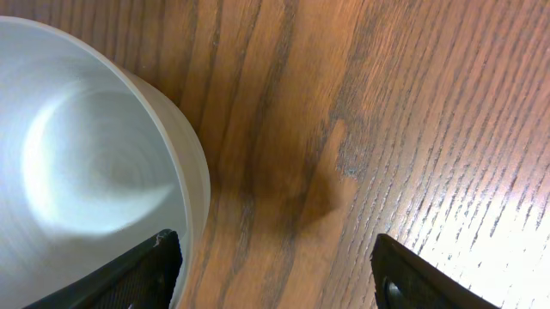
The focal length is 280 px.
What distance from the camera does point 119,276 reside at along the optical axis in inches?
2.61

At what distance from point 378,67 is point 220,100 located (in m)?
0.07

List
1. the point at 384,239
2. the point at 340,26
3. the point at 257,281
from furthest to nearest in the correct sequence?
the point at 257,281 → the point at 340,26 → the point at 384,239

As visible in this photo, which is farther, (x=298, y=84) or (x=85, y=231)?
(x=85, y=231)

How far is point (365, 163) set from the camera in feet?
0.38

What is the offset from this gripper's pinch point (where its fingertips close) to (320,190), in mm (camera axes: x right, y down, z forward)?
(21, -19, 25)

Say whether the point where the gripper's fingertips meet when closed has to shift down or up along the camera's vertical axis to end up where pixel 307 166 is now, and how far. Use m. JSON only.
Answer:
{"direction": "up", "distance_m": 0.029}

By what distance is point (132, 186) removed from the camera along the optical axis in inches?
5.22

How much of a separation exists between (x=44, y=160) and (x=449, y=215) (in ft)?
0.61

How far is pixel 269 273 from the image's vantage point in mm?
129

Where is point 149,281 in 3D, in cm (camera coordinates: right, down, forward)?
(-3.5, 3.6, 7.8)

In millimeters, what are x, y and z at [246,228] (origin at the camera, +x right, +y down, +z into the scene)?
(-12, 34, 127)

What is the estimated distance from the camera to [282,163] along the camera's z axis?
12.0 cm

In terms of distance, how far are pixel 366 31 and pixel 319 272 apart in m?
0.10

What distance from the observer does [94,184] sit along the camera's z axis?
0.444ft

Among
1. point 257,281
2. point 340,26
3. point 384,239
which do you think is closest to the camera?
point 384,239

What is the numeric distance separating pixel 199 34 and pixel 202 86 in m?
0.02

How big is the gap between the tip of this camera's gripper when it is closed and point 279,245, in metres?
0.03

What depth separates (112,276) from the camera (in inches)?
2.60

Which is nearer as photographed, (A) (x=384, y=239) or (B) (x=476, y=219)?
(A) (x=384, y=239)

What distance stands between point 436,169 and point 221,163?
90 mm

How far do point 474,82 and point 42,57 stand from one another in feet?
0.54

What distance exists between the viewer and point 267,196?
12.3 centimetres

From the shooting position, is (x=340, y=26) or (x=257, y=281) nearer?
(x=340, y=26)

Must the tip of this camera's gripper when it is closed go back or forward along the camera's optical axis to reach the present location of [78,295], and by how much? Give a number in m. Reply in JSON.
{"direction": "back", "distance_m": 0.036}

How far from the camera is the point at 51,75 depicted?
115mm

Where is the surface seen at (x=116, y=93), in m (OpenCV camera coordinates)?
(-0.070, -0.027, 0.125)
